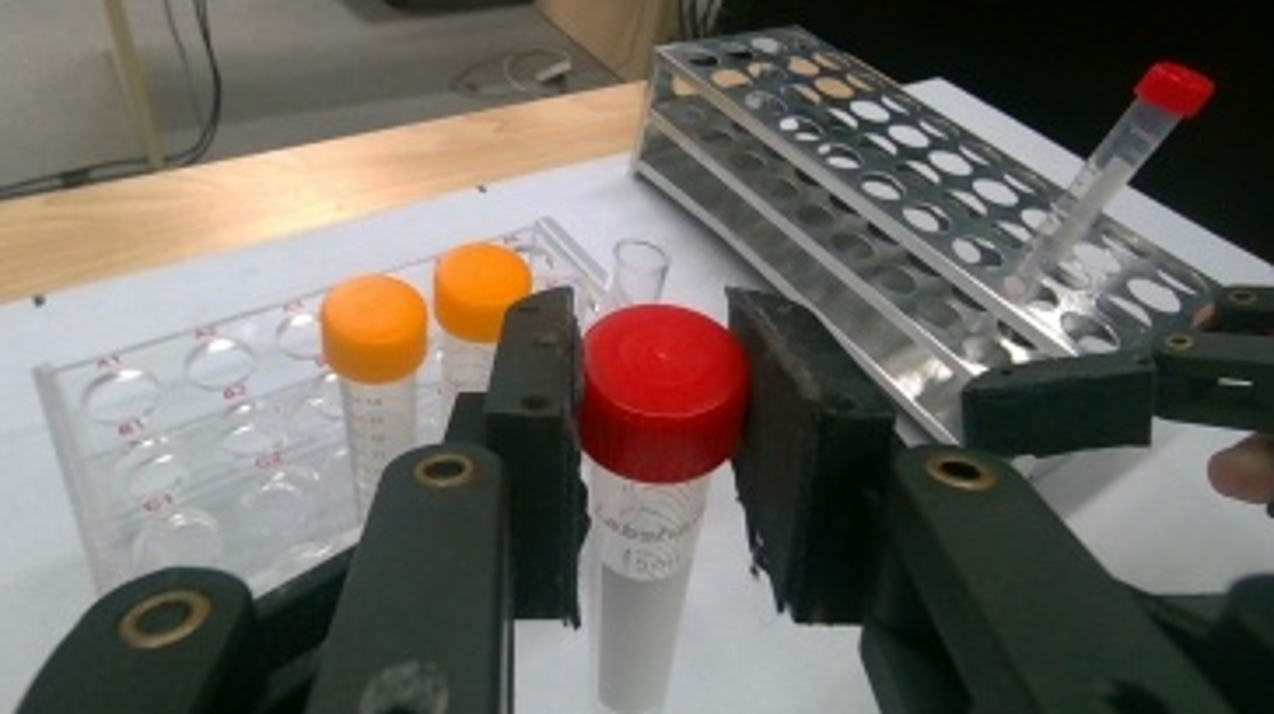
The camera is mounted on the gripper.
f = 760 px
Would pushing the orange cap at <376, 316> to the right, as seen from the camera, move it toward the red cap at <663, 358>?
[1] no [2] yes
2
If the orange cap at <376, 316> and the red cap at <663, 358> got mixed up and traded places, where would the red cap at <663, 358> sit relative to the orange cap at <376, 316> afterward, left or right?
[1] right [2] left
2
